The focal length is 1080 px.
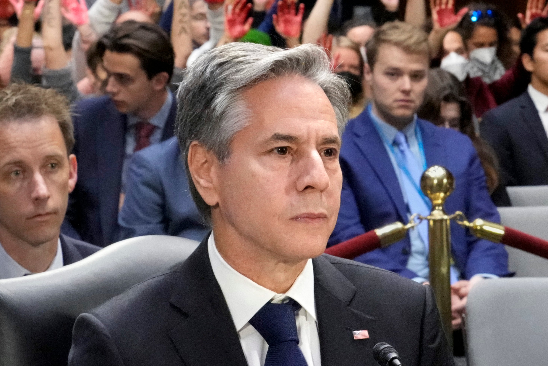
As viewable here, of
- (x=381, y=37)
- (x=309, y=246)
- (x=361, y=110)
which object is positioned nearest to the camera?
(x=309, y=246)

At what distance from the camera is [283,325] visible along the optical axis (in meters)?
1.57

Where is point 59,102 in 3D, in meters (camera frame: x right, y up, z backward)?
(-0.51, 0.19, -2.55)

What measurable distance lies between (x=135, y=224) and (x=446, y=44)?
125 inches

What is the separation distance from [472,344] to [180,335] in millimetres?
1531

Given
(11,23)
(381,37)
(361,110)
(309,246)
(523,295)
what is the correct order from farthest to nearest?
(11,23) → (361,110) → (381,37) → (523,295) → (309,246)

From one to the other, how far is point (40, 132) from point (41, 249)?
27 cm

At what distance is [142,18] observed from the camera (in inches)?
207

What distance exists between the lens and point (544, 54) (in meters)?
5.18

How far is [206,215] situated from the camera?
5.51 feet

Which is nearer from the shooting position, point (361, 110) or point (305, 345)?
point (305, 345)

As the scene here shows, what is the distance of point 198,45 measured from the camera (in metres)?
5.86

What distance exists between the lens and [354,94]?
4.71 meters

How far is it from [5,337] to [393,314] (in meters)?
0.58

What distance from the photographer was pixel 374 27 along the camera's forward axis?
603 cm

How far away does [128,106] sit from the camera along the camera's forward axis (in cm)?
398

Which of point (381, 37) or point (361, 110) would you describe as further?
point (361, 110)

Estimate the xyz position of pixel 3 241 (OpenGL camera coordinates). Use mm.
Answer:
(-583, -127, -2337)

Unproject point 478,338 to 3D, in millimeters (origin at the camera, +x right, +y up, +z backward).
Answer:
(546, -416, -2905)

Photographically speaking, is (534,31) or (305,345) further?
(534,31)

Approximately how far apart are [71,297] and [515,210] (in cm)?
248

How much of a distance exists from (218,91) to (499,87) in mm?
4430

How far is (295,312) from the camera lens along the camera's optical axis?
1.61 metres
